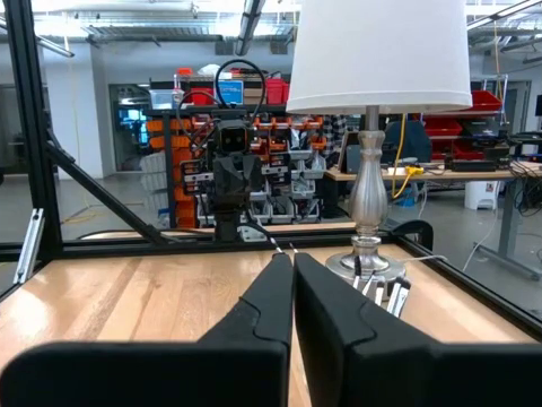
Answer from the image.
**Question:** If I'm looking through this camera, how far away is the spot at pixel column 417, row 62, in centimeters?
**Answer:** Depth: 43.8 centimeters.

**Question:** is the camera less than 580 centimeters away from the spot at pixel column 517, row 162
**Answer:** Yes.

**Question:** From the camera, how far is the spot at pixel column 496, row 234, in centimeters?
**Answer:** I'd estimate 335.2 centimeters.

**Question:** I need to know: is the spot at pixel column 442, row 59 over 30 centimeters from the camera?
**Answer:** Yes.

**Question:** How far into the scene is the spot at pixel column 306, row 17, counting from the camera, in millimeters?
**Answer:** About 509 millimeters.

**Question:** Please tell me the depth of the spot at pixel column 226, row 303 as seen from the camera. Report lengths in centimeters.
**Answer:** Estimated at 53.6 centimeters.

